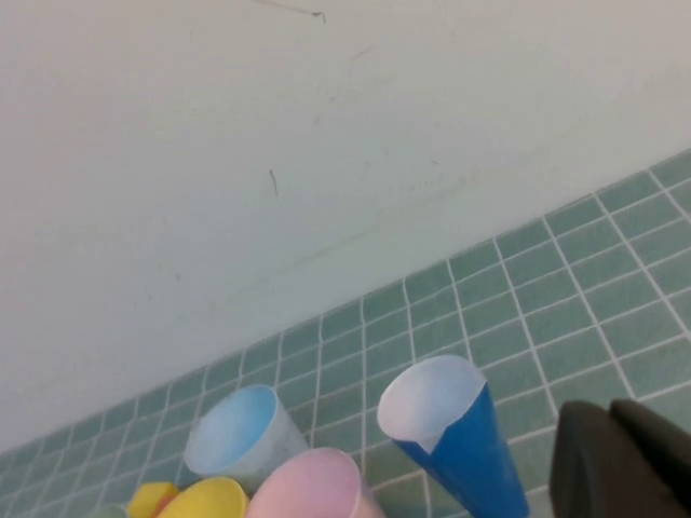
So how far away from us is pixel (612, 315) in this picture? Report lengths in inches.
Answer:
17.4 inches
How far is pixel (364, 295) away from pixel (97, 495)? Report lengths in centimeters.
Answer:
30.4 centimeters
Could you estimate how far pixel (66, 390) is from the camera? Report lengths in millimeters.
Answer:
707 millimeters
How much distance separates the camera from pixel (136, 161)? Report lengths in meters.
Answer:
0.549 meters
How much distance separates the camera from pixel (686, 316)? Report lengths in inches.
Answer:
16.2 inches
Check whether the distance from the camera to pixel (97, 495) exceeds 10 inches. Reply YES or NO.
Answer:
YES
